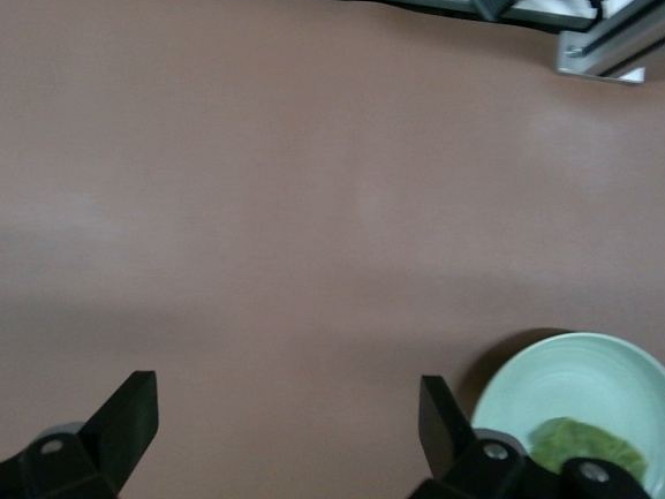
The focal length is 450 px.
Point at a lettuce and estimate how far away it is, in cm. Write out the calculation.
Location: (584, 444)
Endpoints: (532, 442), (641, 452)
Apparent size = √((641 - 532)² + (452 - 442)²) = 109 px
Actual size ≈ 9.6 cm
Depth = focal length · actual size / apparent size = 450 · 9.6 / 109 = 39.6 cm
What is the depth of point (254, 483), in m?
0.374
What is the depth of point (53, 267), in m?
0.375
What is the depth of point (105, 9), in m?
0.393
